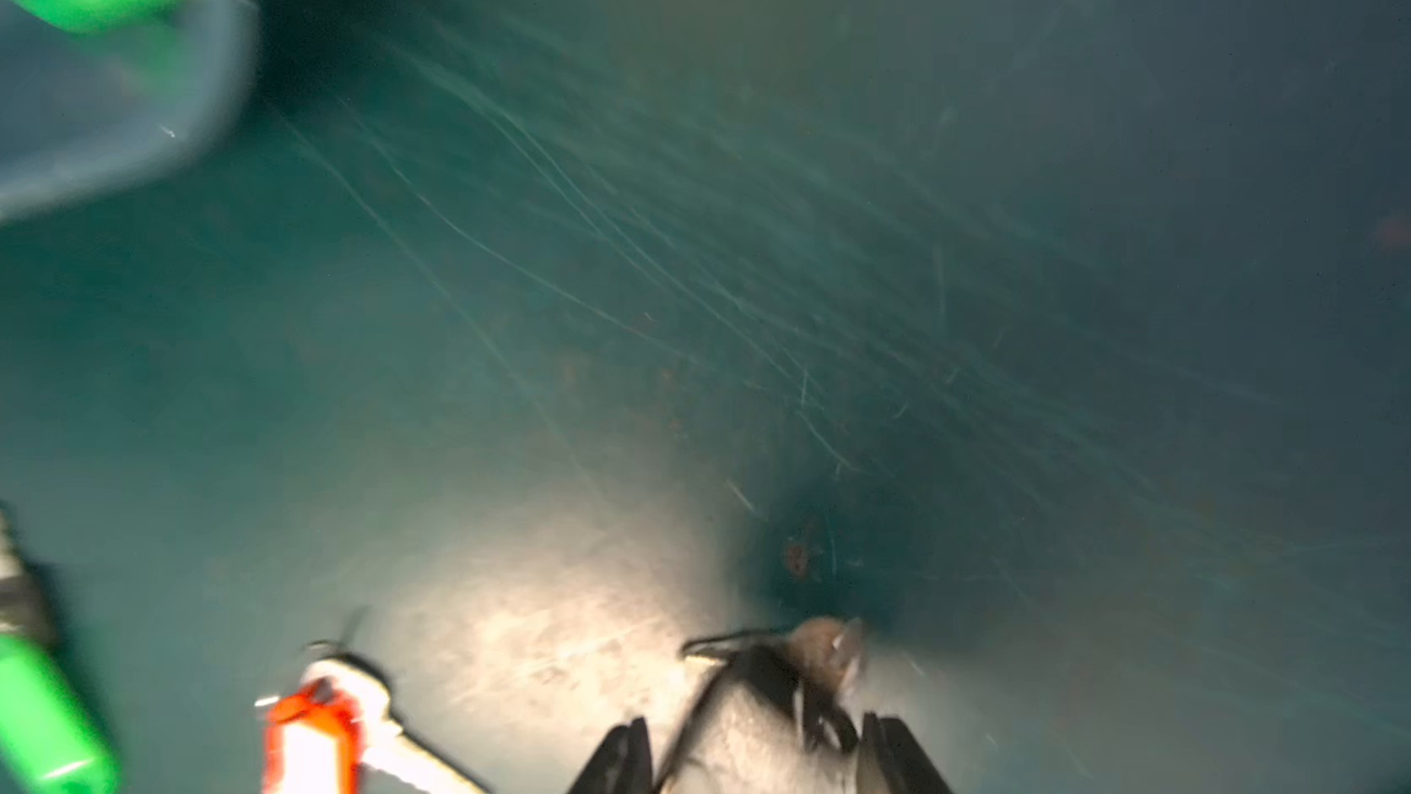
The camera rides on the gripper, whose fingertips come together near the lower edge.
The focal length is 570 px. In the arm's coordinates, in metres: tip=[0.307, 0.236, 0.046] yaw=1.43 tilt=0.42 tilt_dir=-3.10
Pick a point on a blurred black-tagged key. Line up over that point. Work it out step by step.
Blurred black-tagged key: pixel (796, 677)
Spot straight below the gripper: (772, 694)
Offset right in the image ≈ 0.006 m
Offset up in the image ≈ 0.003 m
Image right, in the arm's axes = (cos(yaw), sin(yaw)) = (cos(1.43), sin(1.43)) = (0.140, 0.990)
Image up, in the arm's axes = (-sin(yaw), cos(yaw)) = (-0.990, 0.140)
Move = offset right × image right + offset up × image up = 0.006 × (0.140, 0.990) + 0.003 × (-0.990, 0.140) = (-0.002, 0.006) m
Target = tip + move = (0.307, 0.236) + (-0.002, 0.006) = (0.305, 0.242) m
Distance to move = √((-0.002)² + 0.006²) = 0.006 m
Lined up already (within 0.02 m)? 0.006 < 0.02, so yes
